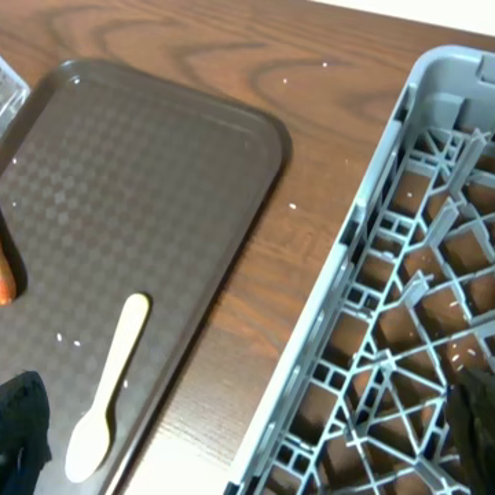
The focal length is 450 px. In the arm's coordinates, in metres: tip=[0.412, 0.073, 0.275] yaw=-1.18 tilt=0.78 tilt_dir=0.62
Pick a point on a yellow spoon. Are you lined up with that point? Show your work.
Yellow spoon: pixel (90, 437)
Where the gripper would land if lowered straight down: (317, 399)
Error right in the picture ≈ -0.190 m
Error up in the picture ≈ -0.033 m
Picture right, in the arm's axes = (cos(yaw), sin(yaw)) = (cos(-1.18), sin(-1.18)) = (0.381, -0.925)
Picture up, in the arm's axes = (-sin(yaw), cos(yaw)) = (0.925, 0.381)
Move = error right × picture right + error up × picture up = -0.190 × (0.381, -0.925) + (-0.033) × (0.925, 0.381) = (-0.103, 0.163) m
Goal = tip + move = (0.412, 0.073) + (-0.103, 0.163) = (0.309, 0.236) m
Distance to move = √((-0.103)² + 0.163²) = 0.193 m
Lined up (within 0.02 m)? 0.193 ≥ 0.02, so no
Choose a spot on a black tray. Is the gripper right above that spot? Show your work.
Black tray: pixel (127, 178)
Where the gripper would land if lowered straight down: (317, 399)
Error right in the picture ≈ -0.179 m
Error up in the picture ≈ 0.210 m
Picture right, in the arm's axes = (cos(yaw), sin(yaw)) = (cos(-1.18), sin(-1.18)) = (0.381, -0.925)
Picture up, in the arm's axes = (-sin(yaw), cos(yaw)) = (0.925, 0.381)
Move = error right × picture right + error up × picture up = -0.179 × (0.381, -0.925) + 0.210 × (0.925, 0.381) = (0.126, 0.246) m
Goal = tip + move = (0.412, 0.073) + (0.126, 0.246) = (0.538, 0.319) m
Distance to move = √(0.126² + 0.246²) = 0.276 m
Lined up (within 0.02 m)? 0.276 ≥ 0.02, so no
